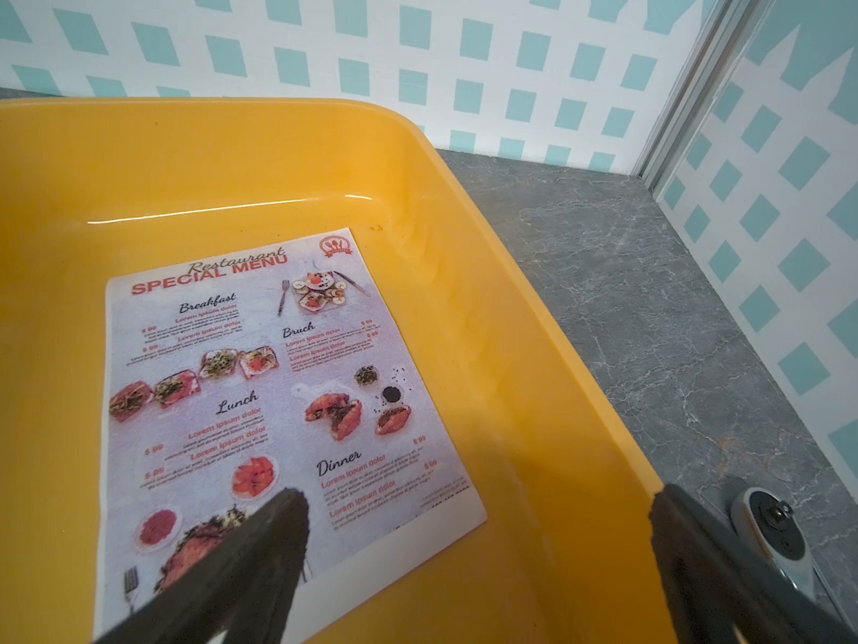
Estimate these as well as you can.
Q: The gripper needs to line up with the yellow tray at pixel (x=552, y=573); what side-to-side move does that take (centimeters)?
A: 3 cm right.
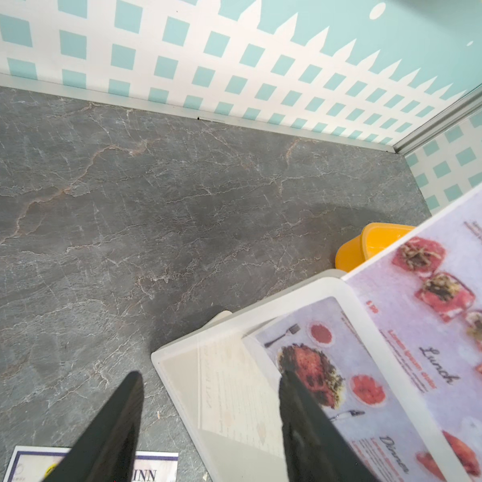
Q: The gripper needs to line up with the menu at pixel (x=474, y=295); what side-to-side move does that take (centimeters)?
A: 11 cm right.
